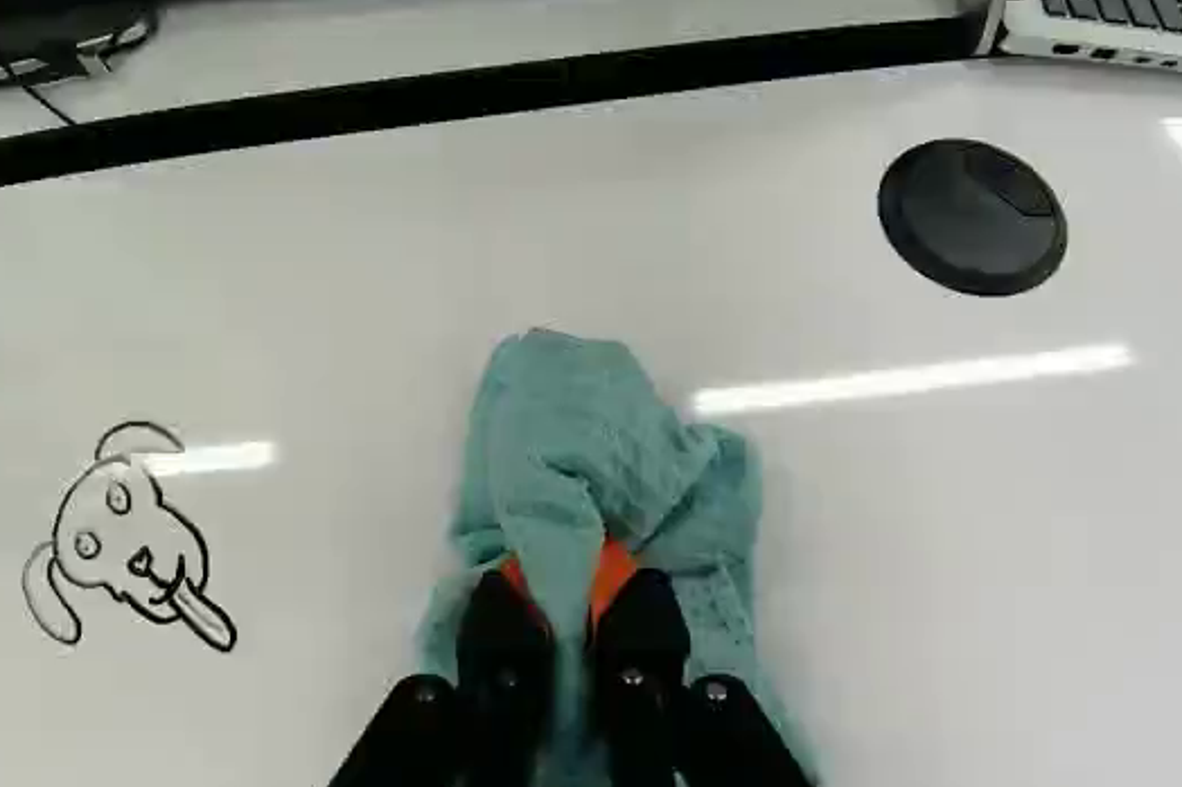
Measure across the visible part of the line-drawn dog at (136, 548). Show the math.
Real size ~ 7.6 cm
Edge pixels: (21, 583), (199, 530)
Size in pixels = sqrt((199 - 21)**2 + (583 - 530)**2) = 186 px
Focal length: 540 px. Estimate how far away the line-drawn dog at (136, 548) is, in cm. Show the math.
Depth = focal length * real size / size in pixels = 540 * 7.6 / 186 = 22.1 cm
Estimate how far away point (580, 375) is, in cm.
17.3
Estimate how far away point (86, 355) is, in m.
0.241
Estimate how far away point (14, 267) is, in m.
0.253
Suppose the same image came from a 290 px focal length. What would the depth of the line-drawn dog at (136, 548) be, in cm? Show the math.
Depth = focal length * real size / size in pixels = 290 * 7.6 / 186 = 11.8 cm
